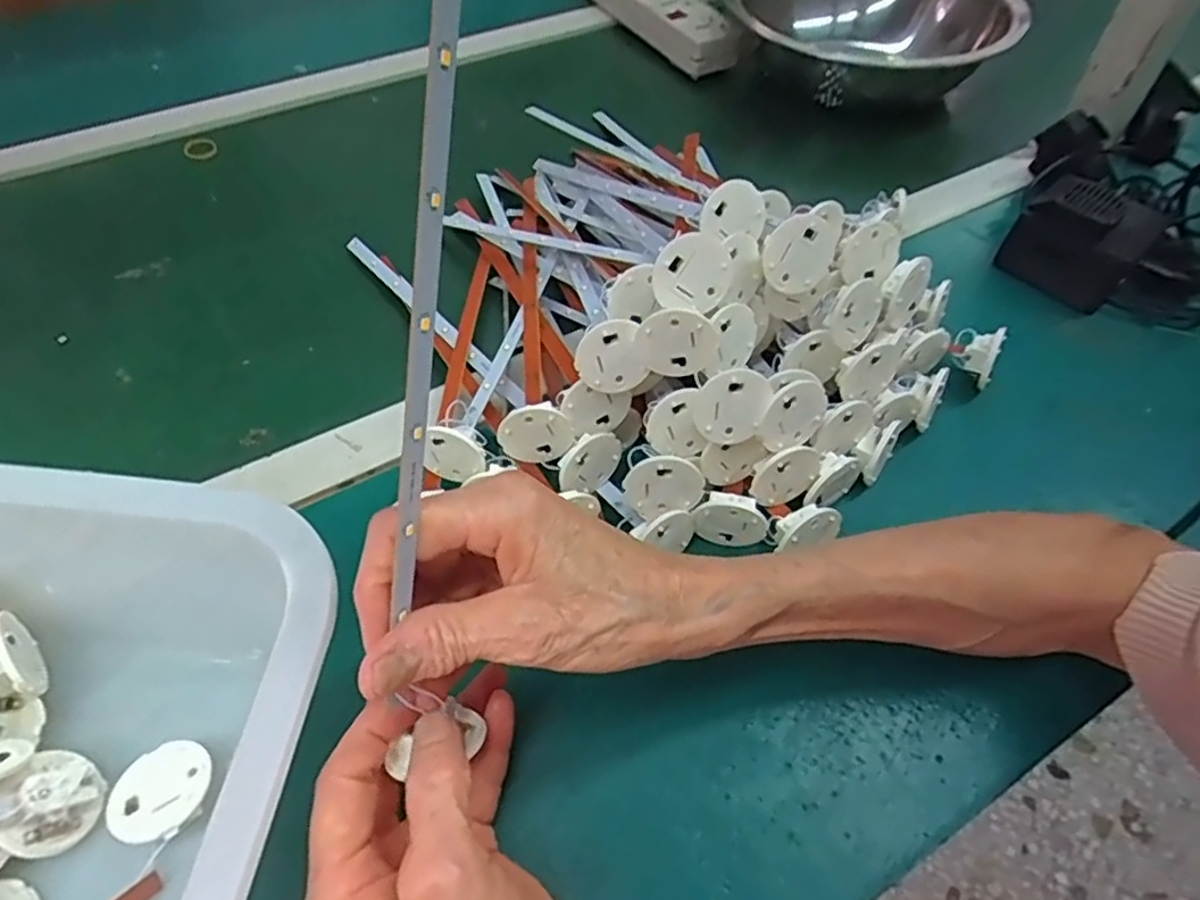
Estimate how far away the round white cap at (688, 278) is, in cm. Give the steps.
Opposite edges: (700, 232), (700, 313)
Actual size ≈ 3.8 cm
Size in pixels = 313 − 232 = 81 px
Focal length ≈ 700 px
Depth = focal length × actual size / size in pixels = 700 × 3.8 / 81 = 32.8 cm
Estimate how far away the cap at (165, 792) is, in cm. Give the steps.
Opposite edges: (110, 834), (207, 749)
Actual size ≈ 5.2 cm
Size in pixels = √((207 − 110)² + (834 − 749)²) = 129 px
Depth = focal length × actual size / size in pixels = 700 × 5.2 / 129 = 28.2 cm
